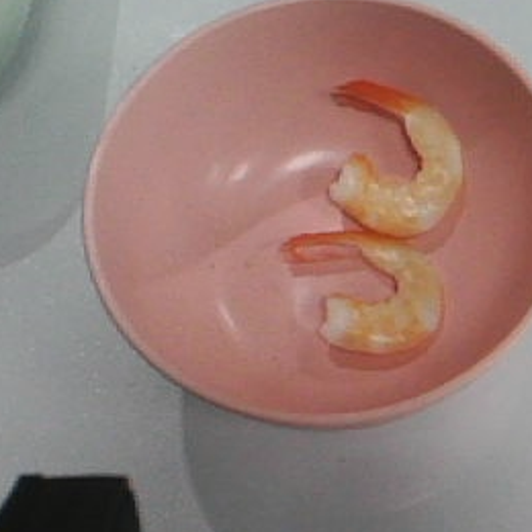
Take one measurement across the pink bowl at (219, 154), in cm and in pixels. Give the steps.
True size: about 13.3 cm
Edges: (164, 371), (492, 43)
Size in pixels = sqrt((492 - 164)^2 + (371 - 43)^2) = 464 px
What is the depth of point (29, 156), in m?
0.359
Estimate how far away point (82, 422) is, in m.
0.316
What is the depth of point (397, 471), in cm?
30.3
